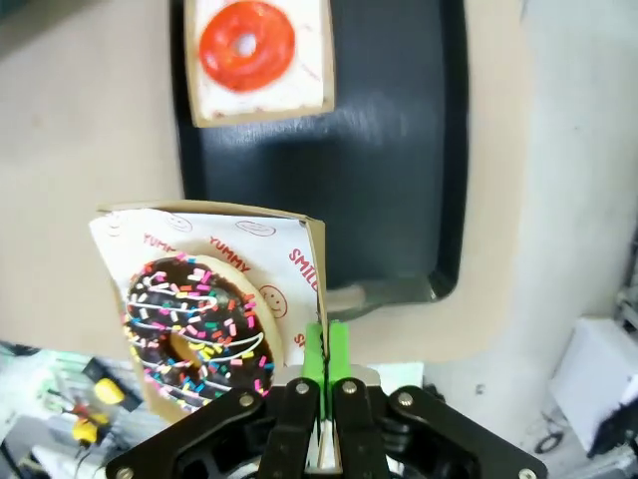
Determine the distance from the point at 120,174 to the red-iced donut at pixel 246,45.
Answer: Roughly 0.210 m in a straight line.
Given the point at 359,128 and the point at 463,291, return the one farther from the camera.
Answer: the point at 463,291
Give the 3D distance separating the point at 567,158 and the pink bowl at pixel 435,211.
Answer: I don't see a pink bowl.
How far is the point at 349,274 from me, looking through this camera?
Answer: It's about 0.405 m away.
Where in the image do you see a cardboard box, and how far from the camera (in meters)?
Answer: 311,261, 0.147 m
